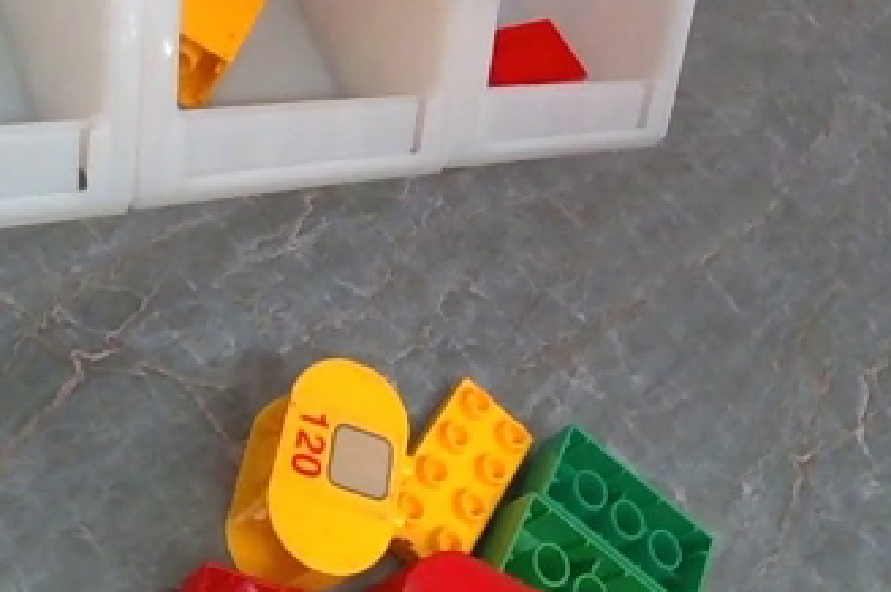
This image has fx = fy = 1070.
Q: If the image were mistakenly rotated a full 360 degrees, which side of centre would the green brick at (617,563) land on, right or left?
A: right
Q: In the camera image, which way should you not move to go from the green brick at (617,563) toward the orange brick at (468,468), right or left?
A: right
